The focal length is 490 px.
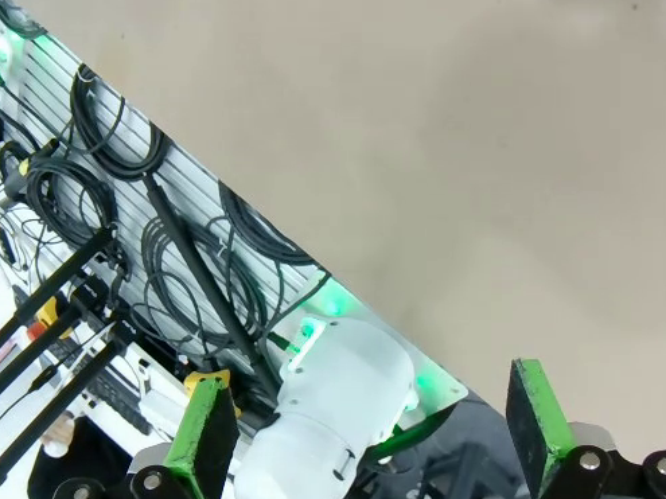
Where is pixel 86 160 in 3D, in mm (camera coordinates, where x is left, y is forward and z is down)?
(375, 671, -137)

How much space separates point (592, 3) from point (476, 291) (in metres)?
0.197

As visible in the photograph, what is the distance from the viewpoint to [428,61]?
0.827 ft

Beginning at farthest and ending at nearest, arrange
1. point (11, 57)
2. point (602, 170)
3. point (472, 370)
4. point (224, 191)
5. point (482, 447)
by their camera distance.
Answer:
point (482, 447), point (11, 57), point (224, 191), point (472, 370), point (602, 170)

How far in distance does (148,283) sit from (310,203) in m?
0.505

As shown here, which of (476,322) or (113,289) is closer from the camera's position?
(476,322)

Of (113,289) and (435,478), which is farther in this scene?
(435,478)

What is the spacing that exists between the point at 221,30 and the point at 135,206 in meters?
0.454

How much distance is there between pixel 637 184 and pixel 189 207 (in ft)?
1.767

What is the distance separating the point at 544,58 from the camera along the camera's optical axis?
222mm

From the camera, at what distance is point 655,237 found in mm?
238

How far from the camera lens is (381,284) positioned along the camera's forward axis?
35.2cm

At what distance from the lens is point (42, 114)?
67.8 cm

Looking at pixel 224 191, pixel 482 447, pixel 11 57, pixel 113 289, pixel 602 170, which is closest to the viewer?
pixel 602 170

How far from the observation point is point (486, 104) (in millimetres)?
250

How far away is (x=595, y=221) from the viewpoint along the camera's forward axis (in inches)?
9.96

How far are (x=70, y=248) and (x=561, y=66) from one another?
2.736 feet

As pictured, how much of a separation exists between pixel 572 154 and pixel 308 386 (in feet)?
1.243

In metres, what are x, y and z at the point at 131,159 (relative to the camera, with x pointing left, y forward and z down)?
(0.280, 0.631, -0.126)

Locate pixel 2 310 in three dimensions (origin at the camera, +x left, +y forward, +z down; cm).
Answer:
(86.8, 106.3, 14.7)

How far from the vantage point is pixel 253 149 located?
0.342 metres

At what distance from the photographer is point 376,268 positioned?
34.8cm

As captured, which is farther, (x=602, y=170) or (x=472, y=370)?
(x=472, y=370)
